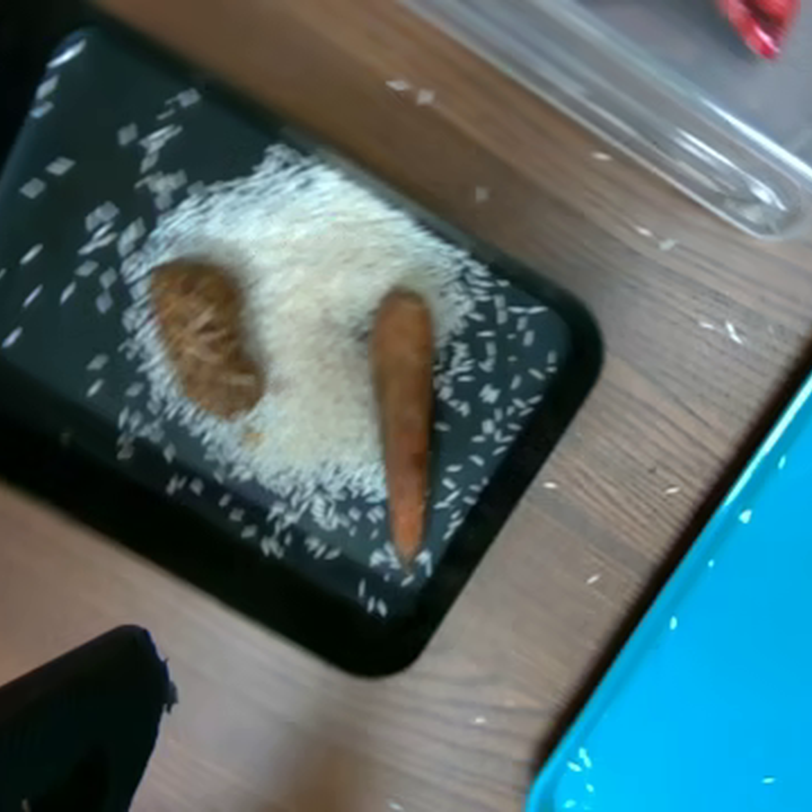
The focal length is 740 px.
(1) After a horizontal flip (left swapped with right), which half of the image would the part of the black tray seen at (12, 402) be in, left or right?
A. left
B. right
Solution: B. right
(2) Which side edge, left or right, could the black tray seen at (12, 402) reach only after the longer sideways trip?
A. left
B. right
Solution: B. right
